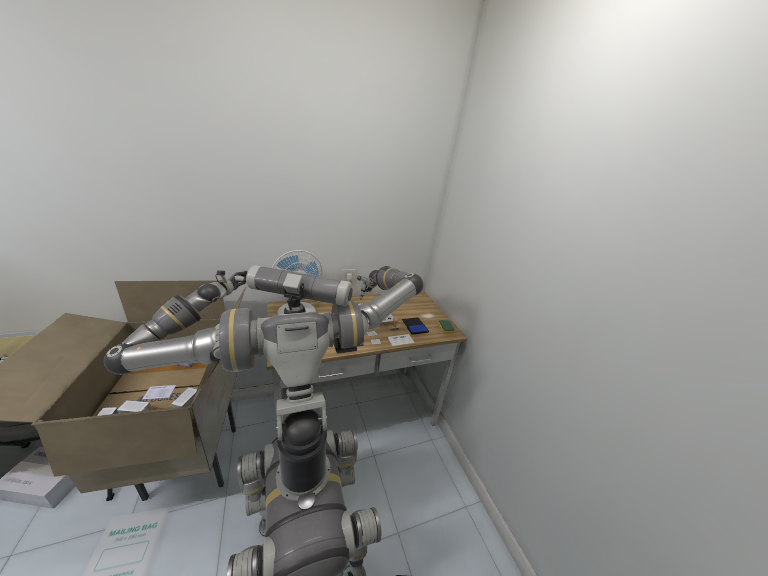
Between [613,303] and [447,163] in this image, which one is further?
[447,163]

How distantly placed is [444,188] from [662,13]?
3.510 feet

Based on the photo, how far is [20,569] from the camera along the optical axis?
3.831ft

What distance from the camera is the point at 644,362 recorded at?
837mm

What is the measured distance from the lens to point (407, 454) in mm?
1780

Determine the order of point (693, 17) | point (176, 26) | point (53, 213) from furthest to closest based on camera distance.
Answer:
1. point (53, 213)
2. point (176, 26)
3. point (693, 17)

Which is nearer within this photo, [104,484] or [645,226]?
[645,226]

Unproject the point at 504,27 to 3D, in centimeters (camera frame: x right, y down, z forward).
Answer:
(52.9, -114.3, 124.9)

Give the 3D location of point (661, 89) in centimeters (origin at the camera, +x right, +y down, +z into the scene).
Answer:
(74.5, -53.3, 76.4)

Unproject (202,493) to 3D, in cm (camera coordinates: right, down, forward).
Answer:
(-94.0, 106.4, 147.4)

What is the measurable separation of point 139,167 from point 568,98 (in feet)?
5.672

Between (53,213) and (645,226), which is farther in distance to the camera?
(53,213)

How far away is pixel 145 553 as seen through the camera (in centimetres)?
124.8

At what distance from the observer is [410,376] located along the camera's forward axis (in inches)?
93.51

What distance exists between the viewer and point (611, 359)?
921 mm

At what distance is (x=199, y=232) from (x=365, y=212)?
0.864 m

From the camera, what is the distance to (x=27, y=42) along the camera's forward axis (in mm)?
979

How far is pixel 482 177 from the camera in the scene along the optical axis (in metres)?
1.438

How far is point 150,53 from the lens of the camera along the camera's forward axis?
108.5cm

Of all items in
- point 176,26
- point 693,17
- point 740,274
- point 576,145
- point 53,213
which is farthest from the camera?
point 53,213

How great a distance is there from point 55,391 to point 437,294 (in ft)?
5.911

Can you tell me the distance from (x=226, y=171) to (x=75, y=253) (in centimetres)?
77.4

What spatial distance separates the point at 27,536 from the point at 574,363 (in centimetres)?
242.3
